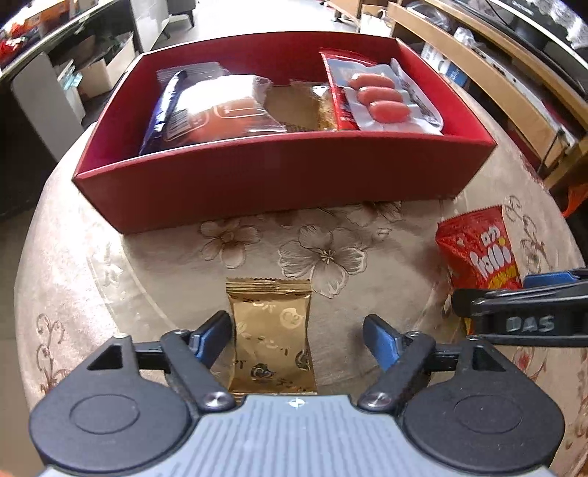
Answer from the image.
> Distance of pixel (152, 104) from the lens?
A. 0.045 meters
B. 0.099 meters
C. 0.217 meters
C
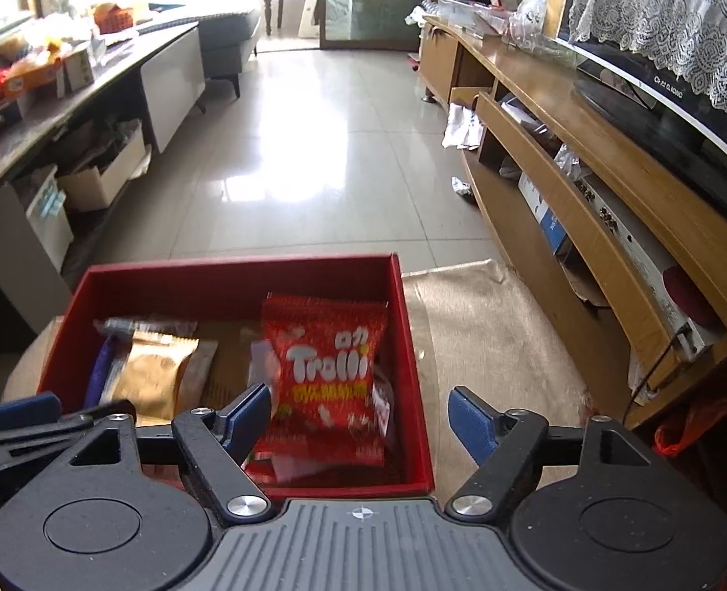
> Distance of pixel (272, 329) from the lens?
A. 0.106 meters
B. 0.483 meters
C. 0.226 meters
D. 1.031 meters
C
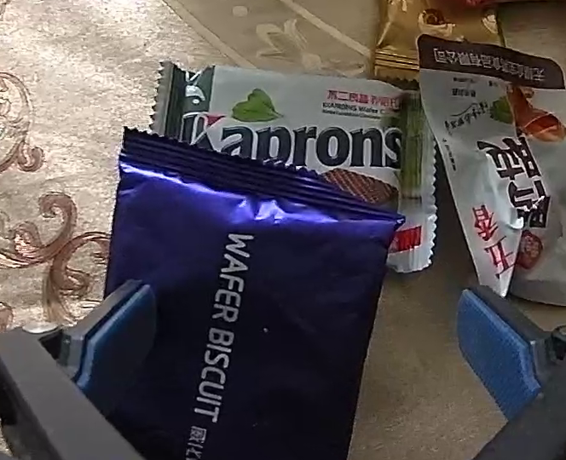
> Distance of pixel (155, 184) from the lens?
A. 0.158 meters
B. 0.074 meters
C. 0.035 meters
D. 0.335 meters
A
